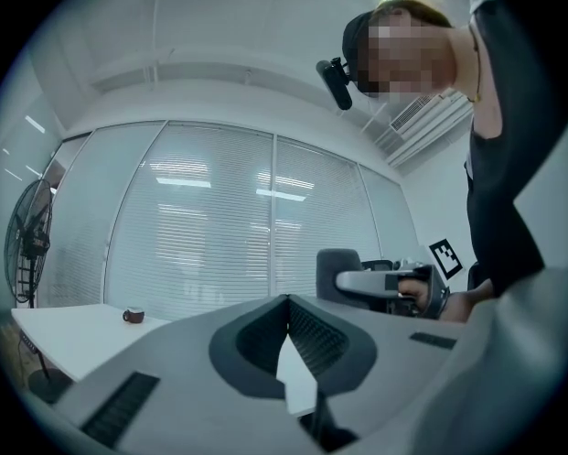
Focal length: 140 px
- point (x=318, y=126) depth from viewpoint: 139.3 centimetres
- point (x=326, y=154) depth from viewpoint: 128.5 centimetres
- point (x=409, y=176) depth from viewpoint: 172.3 centimetres
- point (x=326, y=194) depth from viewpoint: 110.8 centimetres
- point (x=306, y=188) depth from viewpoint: 106.1 centimetres
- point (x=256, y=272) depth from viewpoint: 79.1 centimetres
